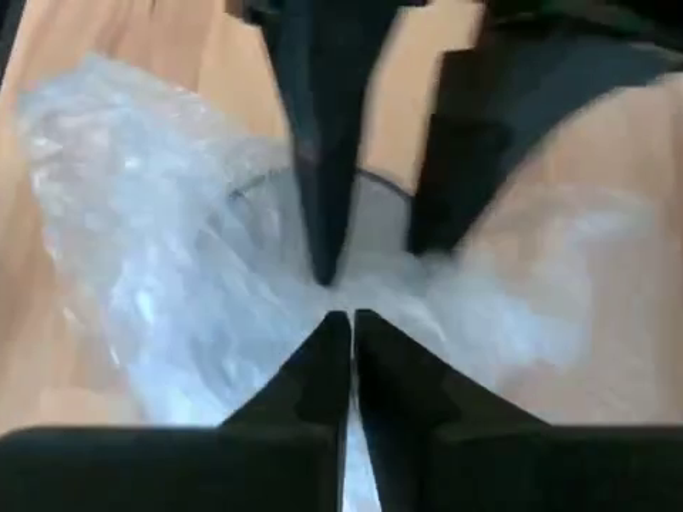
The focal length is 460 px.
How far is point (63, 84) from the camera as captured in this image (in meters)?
0.236

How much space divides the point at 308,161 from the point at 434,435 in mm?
86

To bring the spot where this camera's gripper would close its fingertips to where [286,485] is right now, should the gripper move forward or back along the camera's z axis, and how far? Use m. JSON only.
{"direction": "back", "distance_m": 0.075}

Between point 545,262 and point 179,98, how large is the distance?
0.747 feet

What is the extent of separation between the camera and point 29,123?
227mm

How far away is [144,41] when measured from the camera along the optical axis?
252 mm

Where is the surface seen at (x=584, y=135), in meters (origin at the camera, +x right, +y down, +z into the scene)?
(0.156, -0.077, 0.306)

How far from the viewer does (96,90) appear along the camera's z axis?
0.783ft

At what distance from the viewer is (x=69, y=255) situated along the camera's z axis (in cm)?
21.8

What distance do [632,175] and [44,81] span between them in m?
0.353

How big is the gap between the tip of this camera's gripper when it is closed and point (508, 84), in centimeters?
7.8

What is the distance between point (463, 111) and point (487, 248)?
0.149 m

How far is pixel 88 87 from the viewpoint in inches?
9.37

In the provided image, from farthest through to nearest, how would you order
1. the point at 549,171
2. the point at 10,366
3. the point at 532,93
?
the point at 549,171, the point at 10,366, the point at 532,93

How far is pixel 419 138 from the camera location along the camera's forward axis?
280mm

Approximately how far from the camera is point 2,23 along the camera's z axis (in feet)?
0.772

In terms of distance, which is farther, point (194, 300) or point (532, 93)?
point (194, 300)

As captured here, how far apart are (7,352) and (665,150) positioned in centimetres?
40.1

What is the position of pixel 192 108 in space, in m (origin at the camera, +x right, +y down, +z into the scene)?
(-0.081, -0.080, 0.248)

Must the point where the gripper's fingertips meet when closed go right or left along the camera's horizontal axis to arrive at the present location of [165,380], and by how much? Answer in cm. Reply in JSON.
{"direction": "left", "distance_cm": 8.7}

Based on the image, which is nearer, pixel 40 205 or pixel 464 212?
pixel 464 212

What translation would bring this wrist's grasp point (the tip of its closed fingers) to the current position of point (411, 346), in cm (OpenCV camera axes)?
(0.9, -0.2, -2.4)

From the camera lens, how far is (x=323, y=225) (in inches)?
5.34

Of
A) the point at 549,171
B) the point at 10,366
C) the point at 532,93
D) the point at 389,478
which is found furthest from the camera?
the point at 549,171

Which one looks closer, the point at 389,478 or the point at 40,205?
the point at 389,478

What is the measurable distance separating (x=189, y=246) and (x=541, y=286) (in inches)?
7.75

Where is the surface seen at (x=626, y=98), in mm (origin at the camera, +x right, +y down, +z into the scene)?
(192, -106, 322)
